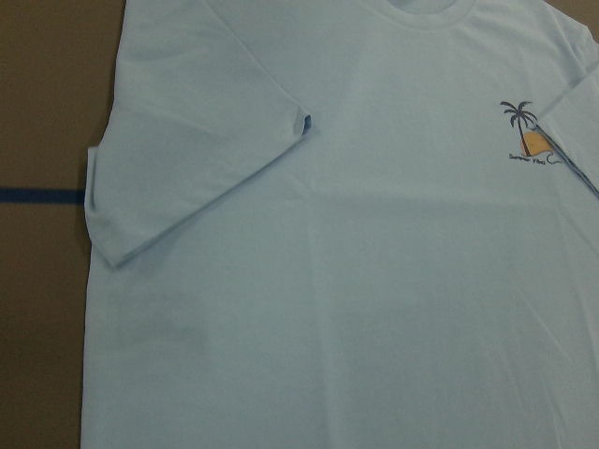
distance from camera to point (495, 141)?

approximately 39.1 centimetres

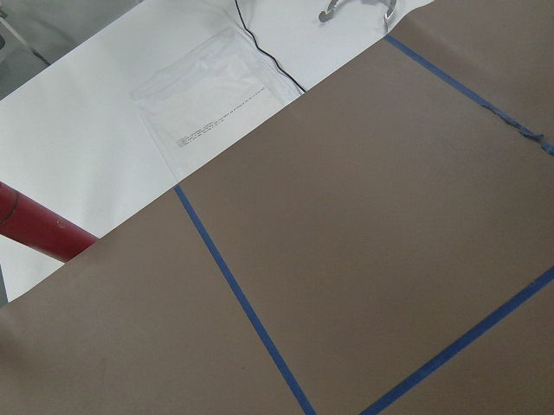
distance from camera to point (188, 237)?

approximately 55.8 centimetres

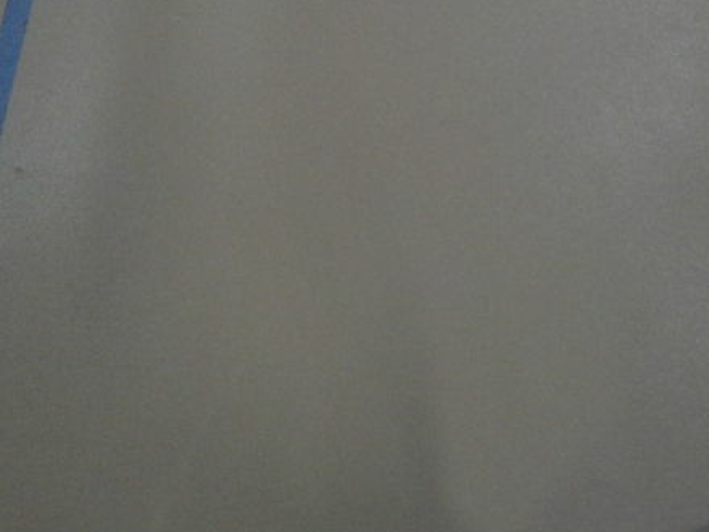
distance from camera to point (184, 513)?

approximately 22.5 centimetres

